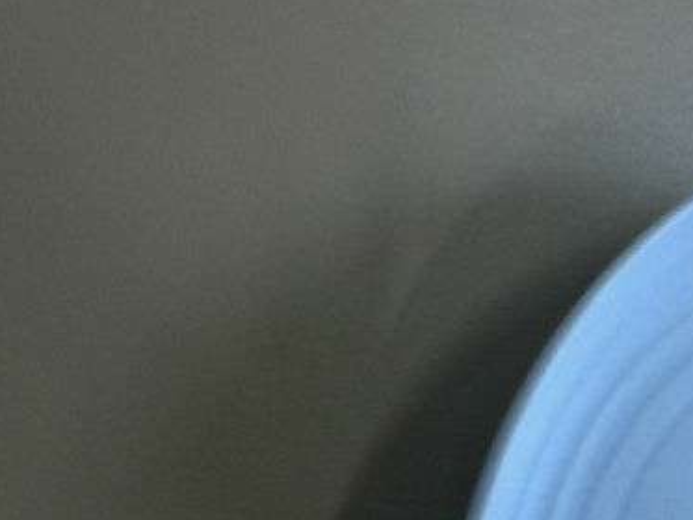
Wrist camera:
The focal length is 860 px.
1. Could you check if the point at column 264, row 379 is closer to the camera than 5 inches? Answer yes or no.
No.
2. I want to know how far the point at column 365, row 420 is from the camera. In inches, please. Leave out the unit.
7
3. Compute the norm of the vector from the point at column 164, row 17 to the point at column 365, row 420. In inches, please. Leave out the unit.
3
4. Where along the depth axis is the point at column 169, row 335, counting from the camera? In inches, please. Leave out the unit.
6
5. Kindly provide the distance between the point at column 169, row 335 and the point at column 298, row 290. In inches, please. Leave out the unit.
1
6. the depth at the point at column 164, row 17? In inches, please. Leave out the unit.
7
